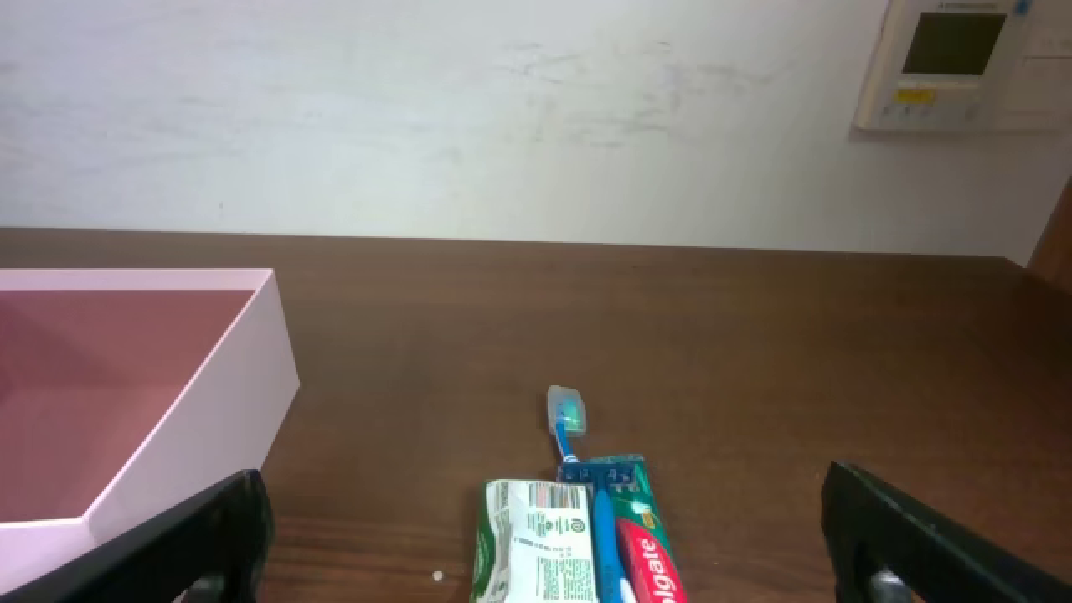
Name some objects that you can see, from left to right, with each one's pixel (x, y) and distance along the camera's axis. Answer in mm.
- pink box: [126, 394], 371 mm
- white green soap package: [535, 545], 248 mm
- blue toothbrush: [565, 406], 356 mm
- blue razor: [610, 573], 245 mm
- red toothpaste tube: [652, 572], 248 mm
- white wall intercom: [937, 64], 517 mm

